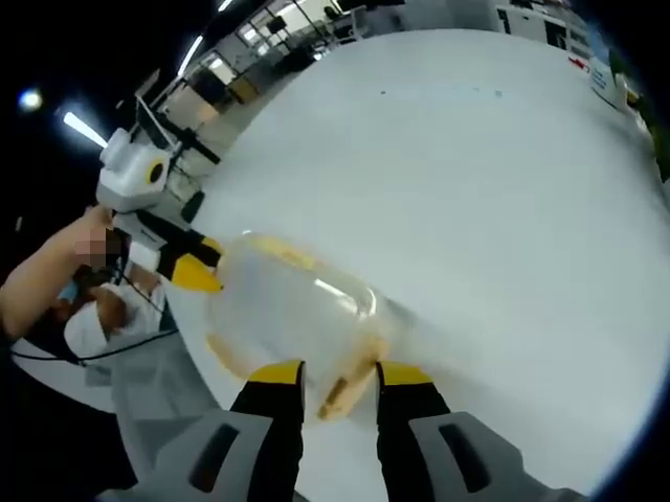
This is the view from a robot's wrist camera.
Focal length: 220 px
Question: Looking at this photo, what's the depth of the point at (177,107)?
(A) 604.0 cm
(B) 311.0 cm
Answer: B

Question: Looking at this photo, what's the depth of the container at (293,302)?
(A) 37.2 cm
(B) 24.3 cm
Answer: B

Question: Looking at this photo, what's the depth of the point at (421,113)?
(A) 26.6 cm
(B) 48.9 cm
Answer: A

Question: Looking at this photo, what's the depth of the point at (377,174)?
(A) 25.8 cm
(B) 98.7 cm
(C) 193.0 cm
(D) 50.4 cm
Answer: A

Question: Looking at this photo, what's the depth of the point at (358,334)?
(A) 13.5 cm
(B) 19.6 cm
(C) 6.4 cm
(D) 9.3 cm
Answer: B

